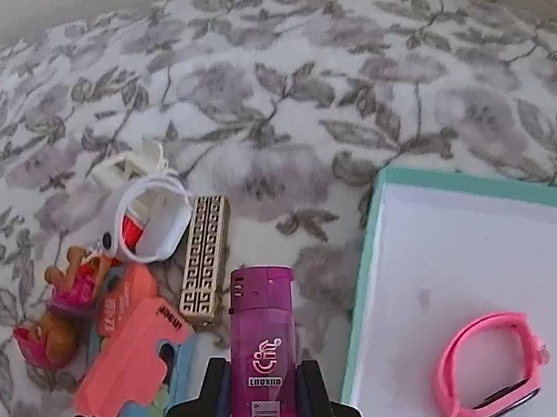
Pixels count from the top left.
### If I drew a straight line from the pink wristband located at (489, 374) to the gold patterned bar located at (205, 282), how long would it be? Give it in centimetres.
around 16.4 cm

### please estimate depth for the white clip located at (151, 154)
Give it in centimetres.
around 26.9 cm

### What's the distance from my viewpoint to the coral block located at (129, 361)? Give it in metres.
around 0.181 m

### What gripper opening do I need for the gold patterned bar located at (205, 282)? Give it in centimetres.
around 2.4 cm

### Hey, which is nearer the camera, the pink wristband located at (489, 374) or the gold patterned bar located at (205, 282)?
the pink wristband

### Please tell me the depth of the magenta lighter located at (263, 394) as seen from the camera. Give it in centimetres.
around 11.6 cm

